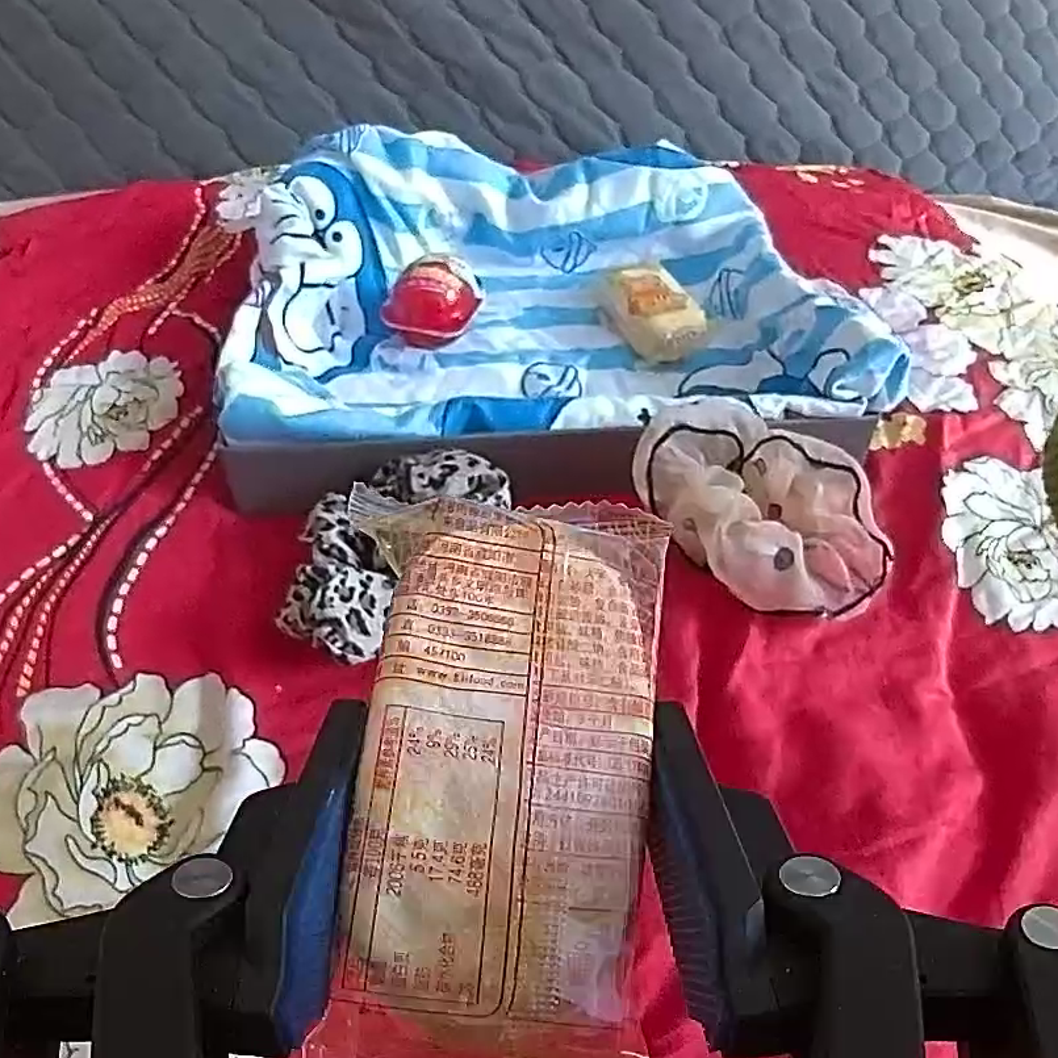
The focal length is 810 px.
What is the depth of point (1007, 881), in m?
0.219
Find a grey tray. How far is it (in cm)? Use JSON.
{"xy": [291, 472], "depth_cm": 33.4}
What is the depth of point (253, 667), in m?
0.292
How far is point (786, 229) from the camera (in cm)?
55.9
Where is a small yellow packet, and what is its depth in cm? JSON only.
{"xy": [660, 312], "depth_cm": 42.2}
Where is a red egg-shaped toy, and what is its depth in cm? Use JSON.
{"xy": [433, 296], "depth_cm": 40.9}
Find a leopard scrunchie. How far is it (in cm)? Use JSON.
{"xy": [338, 559], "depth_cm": 30.2}
